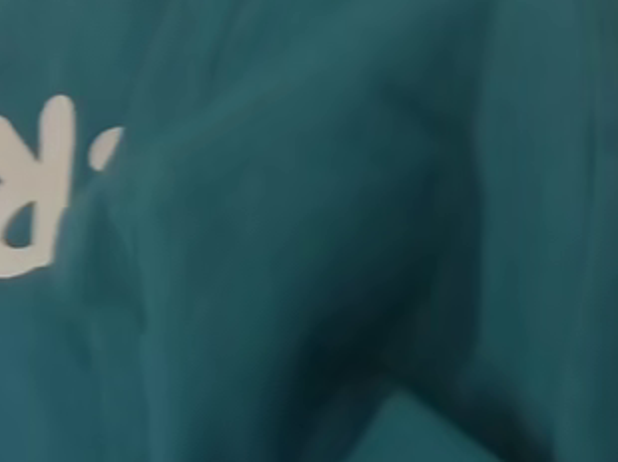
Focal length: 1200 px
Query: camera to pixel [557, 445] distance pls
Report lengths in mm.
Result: 231 millimeters
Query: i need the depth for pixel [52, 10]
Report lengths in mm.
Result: 349 millimeters
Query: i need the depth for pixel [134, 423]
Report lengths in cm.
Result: 28.0 centimeters
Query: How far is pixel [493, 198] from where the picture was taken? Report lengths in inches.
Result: 10.2 inches
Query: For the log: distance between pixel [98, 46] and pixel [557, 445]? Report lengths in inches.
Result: 6.9 inches
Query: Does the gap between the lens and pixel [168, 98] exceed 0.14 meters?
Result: yes
